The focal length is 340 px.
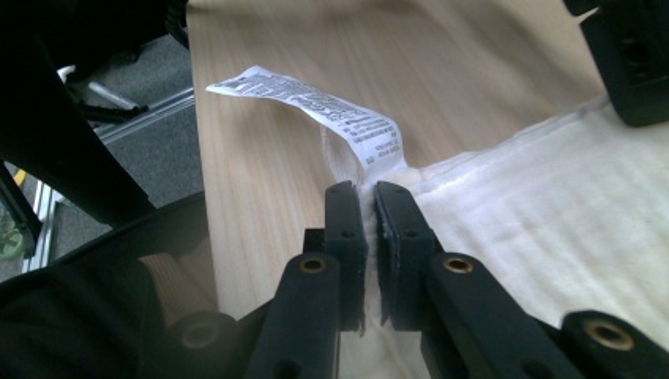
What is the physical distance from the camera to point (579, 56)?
0.142m

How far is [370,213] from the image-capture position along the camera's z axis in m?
0.099

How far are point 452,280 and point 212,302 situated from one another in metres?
0.194

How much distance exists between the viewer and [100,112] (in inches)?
46.67

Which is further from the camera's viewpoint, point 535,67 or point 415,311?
point 535,67

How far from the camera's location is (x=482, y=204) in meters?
0.101

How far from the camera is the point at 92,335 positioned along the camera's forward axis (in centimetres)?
19.0

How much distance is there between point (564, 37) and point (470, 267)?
0.137m

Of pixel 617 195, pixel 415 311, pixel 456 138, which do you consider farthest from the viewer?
pixel 456 138

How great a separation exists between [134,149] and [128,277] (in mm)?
1083

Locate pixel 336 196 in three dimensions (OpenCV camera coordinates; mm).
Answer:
(1, 2, 95)

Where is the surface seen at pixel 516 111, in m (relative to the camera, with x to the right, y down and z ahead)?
(0.073, -0.031, 0.136)

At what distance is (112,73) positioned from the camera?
4.618 ft

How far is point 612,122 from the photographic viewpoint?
12.5 cm

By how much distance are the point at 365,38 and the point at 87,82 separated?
5.262 ft

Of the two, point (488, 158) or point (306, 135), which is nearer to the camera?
point (488, 158)

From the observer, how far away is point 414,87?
0.155 meters

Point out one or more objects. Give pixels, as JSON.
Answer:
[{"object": "tag", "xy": [316, 98]}]
